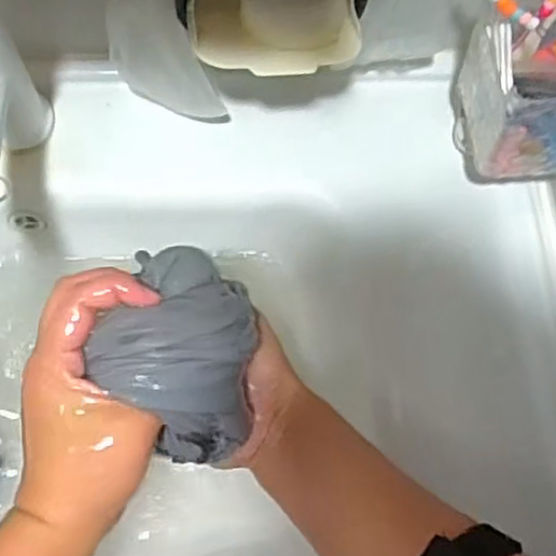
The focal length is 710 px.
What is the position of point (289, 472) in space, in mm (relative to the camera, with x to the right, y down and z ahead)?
(6, 106, 401)

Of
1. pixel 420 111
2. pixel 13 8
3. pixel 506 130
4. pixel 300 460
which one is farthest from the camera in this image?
pixel 420 111

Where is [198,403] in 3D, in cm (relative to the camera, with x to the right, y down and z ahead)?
(-3.9, 6.1, 35.0)

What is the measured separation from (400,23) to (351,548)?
35.8 cm

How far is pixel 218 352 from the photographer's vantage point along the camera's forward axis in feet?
1.159

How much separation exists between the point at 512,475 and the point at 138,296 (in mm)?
298

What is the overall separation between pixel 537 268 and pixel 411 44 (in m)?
0.195

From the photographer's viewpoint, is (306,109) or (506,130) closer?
(506,130)

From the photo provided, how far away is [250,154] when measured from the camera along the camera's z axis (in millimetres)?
577

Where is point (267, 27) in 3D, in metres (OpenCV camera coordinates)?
(-0.006, -0.160, 0.445)

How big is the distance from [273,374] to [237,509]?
17.0 cm

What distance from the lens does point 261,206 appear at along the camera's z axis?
58.2cm

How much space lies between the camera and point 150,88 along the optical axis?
0.512 meters

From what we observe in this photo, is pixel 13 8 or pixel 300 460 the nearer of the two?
pixel 300 460

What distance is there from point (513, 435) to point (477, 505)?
5.3cm

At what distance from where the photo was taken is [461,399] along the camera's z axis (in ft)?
1.686

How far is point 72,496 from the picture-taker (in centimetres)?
32.2

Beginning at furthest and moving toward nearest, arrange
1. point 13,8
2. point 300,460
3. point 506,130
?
point 13,8 > point 506,130 > point 300,460

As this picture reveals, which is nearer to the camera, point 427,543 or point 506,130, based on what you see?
point 427,543

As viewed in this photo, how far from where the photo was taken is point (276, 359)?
0.425m

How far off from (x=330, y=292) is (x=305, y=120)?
14.3 centimetres

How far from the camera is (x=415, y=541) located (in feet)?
1.120

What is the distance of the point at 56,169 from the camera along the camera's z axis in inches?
21.71
